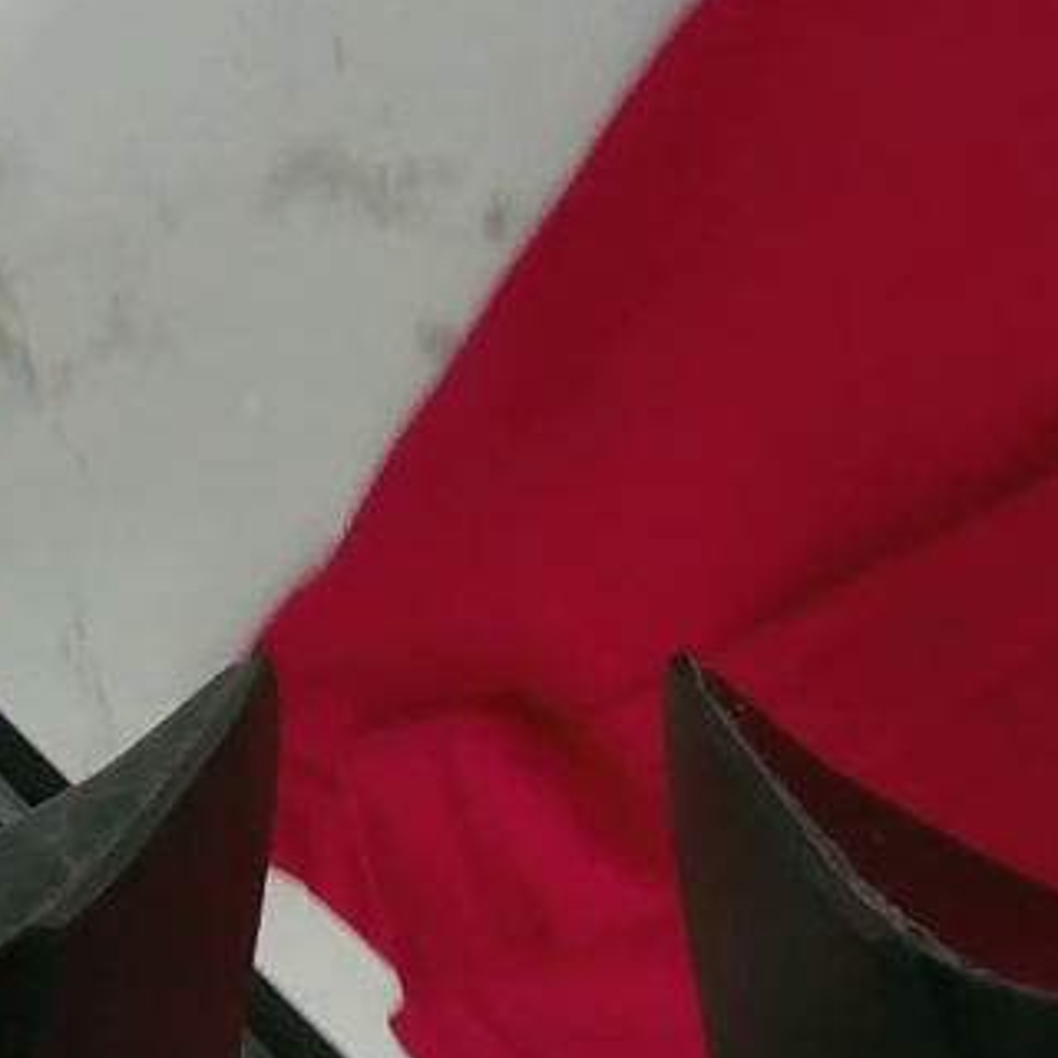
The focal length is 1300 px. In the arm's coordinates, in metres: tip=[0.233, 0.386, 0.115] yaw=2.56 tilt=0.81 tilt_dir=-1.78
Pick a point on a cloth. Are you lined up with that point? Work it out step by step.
Cloth: pixel (1013, 355)
Where the gripper would land if lowered vertically: (651, 566)
Offset right in the picture ≈ 0.061 m
Offset up in the picture ≈ 0.039 m
Picture right, in the arm's axes = (cos(yaw), sin(yaw)) = (cos(2.56), sin(2.56)) = (-0.836, 0.549)
Picture up, in the arm's axes = (-sin(yaw), cos(yaw)) = (-0.549, -0.836)
Move = offset right · picture right + offset up · picture up = 0.061 · (-0.836, 0.549) + 0.039 · (-0.549, -0.836) = (-0.072, 0.001) m
Goal = tip + move = (0.233, 0.386) + (-0.072, 0.001) = (0.161, 0.387) m
Distance to move = √((-0.072)² + 0.001²) = 0.072 m
Lined up (within 0.02 m)? 0.072 ≥ 0.02, so no
